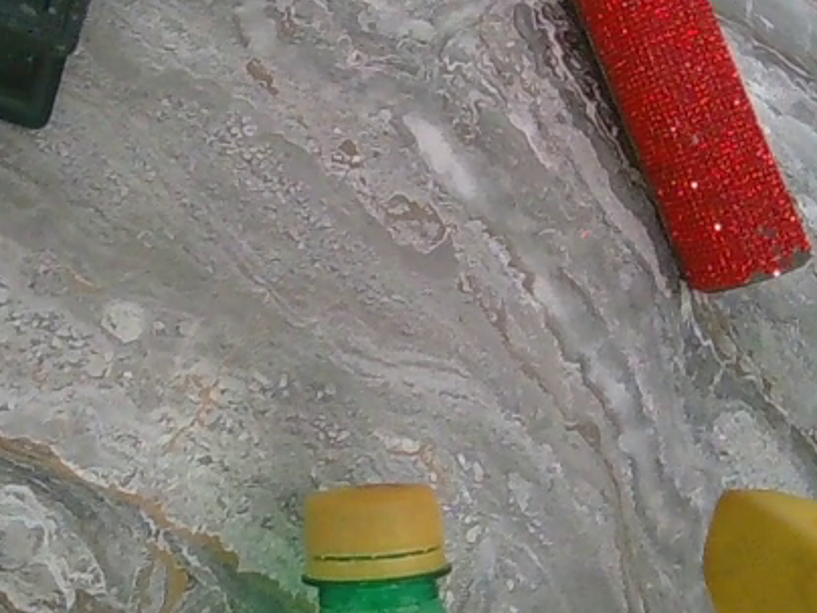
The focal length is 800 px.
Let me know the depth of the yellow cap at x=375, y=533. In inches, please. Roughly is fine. Approximately 6in
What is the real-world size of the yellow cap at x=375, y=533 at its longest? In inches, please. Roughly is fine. Approximately 1in
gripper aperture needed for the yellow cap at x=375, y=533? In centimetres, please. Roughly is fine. Approximately 2cm
